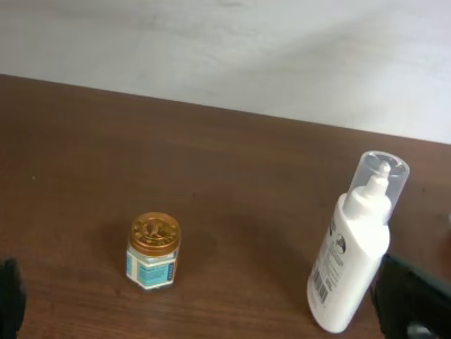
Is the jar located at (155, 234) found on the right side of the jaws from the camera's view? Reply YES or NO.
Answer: NO
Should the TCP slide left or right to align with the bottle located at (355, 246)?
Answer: right
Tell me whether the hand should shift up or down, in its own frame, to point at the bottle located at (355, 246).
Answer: down
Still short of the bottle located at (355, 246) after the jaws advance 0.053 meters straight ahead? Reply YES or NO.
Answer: YES
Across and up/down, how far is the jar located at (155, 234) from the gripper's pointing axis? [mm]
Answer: left 35 and down 109
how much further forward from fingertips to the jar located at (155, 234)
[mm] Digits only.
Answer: 148
